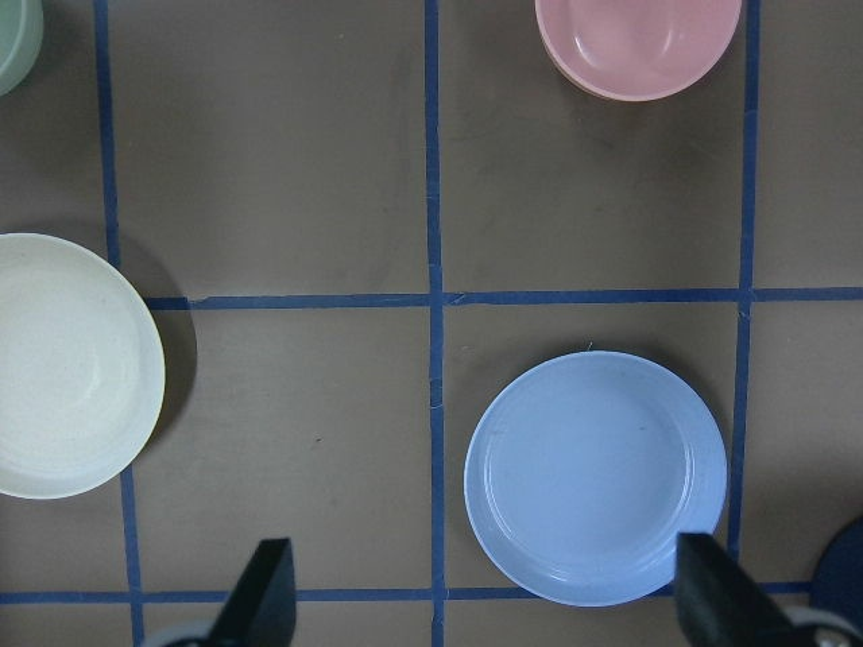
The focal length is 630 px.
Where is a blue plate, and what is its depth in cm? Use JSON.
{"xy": [593, 479], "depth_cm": 49.5}
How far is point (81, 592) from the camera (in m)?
0.502
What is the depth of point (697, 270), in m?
0.480
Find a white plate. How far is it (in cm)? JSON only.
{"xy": [68, 365], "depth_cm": 47.5}
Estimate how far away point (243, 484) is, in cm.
49.6
